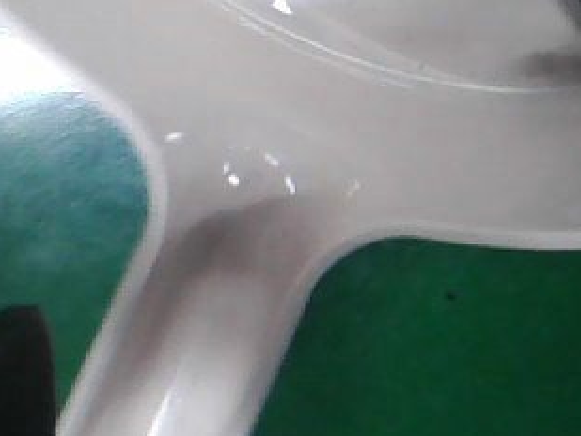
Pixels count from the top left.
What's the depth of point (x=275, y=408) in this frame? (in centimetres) ~24.2 centimetres
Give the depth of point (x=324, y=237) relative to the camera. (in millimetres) ~156 millimetres
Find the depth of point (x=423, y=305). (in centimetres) ~22.7 centimetres
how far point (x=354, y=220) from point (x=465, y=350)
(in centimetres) ~8.9 centimetres
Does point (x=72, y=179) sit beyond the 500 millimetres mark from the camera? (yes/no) no
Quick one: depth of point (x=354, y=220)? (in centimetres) ~15.5 centimetres
